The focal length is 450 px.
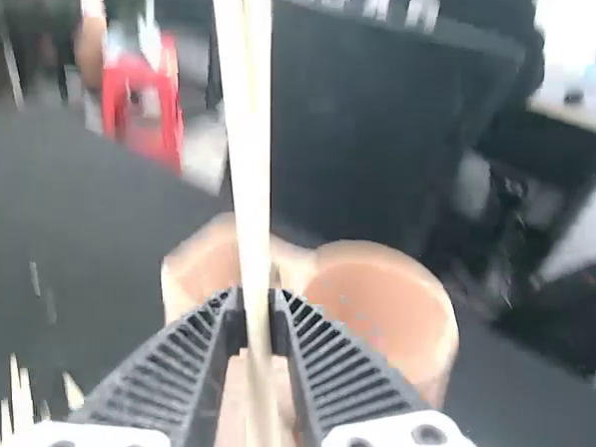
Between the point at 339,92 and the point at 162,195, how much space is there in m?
0.297

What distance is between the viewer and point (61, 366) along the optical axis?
34.7cm

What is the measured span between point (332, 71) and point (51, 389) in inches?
20.14

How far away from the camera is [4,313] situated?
0.371 m

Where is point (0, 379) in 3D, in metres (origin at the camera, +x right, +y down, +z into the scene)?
(-0.219, 0.115, 0.330)

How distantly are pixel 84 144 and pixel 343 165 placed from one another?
37.4 cm

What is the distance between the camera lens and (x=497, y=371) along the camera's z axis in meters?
0.414

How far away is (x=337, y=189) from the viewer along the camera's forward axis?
0.742 metres

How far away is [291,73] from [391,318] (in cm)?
49.1

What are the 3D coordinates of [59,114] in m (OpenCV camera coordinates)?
(-0.336, -0.154, 0.631)

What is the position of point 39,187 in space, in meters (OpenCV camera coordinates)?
(-0.291, -0.041, 0.504)

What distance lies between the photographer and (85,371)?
0.347 metres

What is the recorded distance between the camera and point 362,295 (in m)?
0.261

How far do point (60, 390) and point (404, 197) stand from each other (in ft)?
1.764

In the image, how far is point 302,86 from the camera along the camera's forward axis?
0.666 meters

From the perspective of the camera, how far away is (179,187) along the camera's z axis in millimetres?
544

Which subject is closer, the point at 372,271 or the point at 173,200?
the point at 372,271

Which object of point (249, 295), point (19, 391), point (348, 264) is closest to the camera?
point (249, 295)

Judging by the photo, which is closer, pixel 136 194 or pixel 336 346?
pixel 336 346

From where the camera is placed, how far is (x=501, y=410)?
1.260 feet

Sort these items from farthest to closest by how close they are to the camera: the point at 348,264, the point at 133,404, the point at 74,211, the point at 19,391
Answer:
1. the point at 74,211
2. the point at 19,391
3. the point at 348,264
4. the point at 133,404

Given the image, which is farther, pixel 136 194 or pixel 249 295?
pixel 136 194

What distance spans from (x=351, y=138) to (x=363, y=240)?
19.1cm
